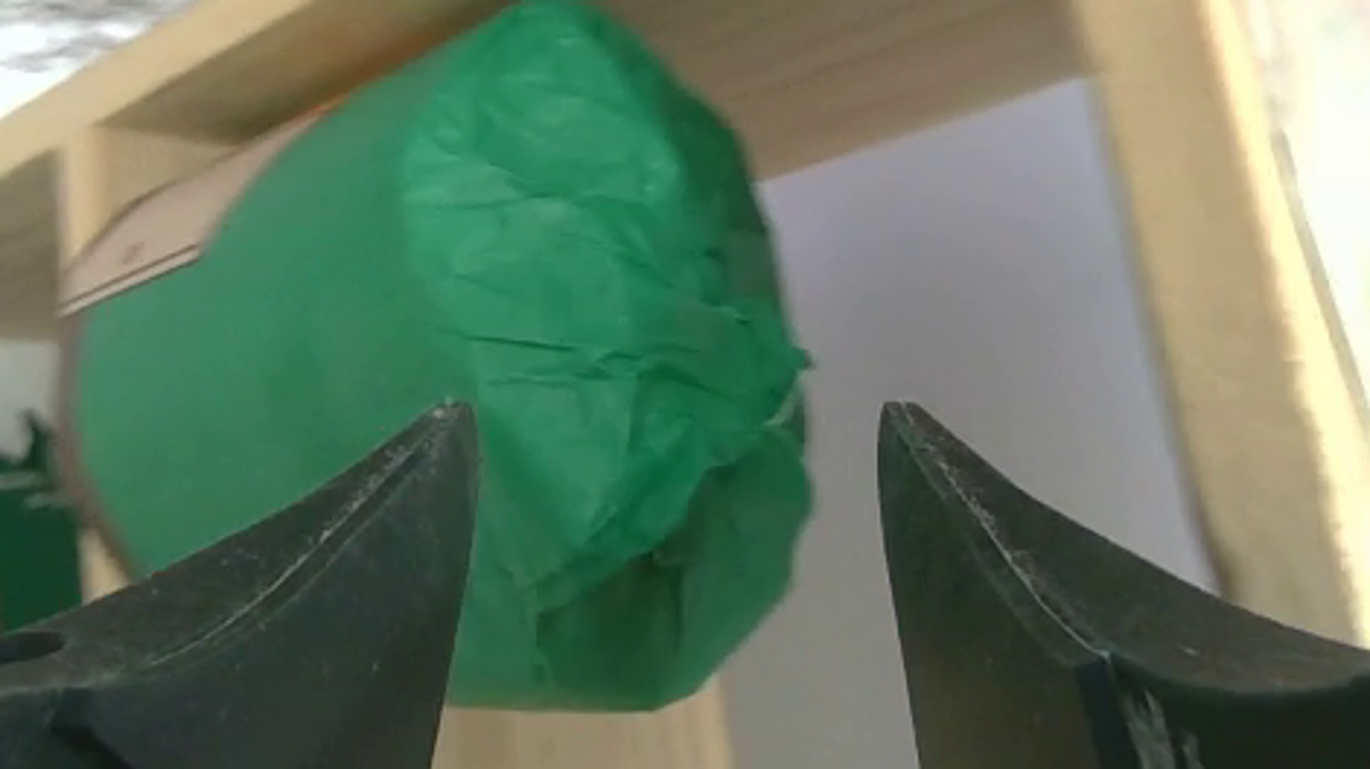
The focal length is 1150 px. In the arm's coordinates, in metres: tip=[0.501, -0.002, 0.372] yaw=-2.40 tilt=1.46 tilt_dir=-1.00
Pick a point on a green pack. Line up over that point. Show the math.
Green pack: at (520, 231)
Spot straight below the gripper: (533, 461)
Offset right in the image ~ -0.004 m
Offset up in the image ~ 0.035 m
Image right, in the arm's axes = (cos(yaw), sin(yaw)) = (cos(-2.40), sin(-2.40)) = (-0.737, -0.675)
Image up, in the arm's axes = (-sin(yaw), cos(yaw)) = (0.675, -0.737)
Move = offset right * image right + offset up * image up = -0.004 * (-0.737, -0.675) + 0.035 * (0.675, -0.737) = (0.027, -0.023) m
Target = tip + move = (0.501, -0.002) + (0.027, -0.023) = (0.528, -0.025) m
Length of the move = sqrt(0.027**2 + (-0.023)**2) = 0.035 m
Lined up before moving (within 0.02 m)? 0.035 >= 0.02, so no
